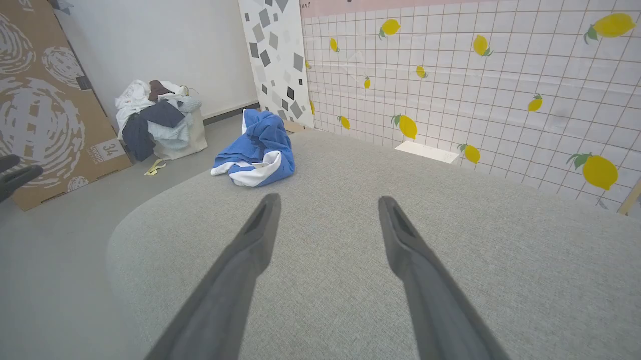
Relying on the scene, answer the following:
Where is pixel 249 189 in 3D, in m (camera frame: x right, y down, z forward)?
(-0.127, 0.017, 0.437)

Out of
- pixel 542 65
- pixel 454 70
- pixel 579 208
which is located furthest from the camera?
pixel 454 70

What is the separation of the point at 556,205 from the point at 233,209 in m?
0.47

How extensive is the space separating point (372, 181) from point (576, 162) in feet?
2.23

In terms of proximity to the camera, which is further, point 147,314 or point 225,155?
point 225,155

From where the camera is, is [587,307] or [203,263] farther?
[203,263]

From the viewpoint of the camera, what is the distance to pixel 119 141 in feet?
4.68

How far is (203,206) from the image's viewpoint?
1.367 ft

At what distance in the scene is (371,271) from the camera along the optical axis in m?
0.27

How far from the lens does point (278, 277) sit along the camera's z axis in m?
0.28

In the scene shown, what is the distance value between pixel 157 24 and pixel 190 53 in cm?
23.8

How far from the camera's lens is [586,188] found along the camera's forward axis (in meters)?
0.68

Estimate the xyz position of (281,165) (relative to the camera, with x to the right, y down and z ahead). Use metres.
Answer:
(-0.068, -0.024, 0.420)

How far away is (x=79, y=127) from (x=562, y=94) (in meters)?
2.03

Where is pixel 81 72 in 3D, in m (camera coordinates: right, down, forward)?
(-1.218, -0.546, 1.197)

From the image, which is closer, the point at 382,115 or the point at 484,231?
the point at 484,231

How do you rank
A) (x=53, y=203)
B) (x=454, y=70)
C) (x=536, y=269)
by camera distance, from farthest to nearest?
(x=53, y=203)
(x=454, y=70)
(x=536, y=269)

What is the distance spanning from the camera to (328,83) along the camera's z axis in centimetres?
119.2

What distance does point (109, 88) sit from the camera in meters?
1.46

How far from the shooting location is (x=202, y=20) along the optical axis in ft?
5.46

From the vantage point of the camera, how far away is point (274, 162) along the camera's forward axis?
40.5 cm

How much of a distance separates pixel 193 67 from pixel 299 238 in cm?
188.4

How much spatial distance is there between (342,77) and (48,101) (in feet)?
4.73
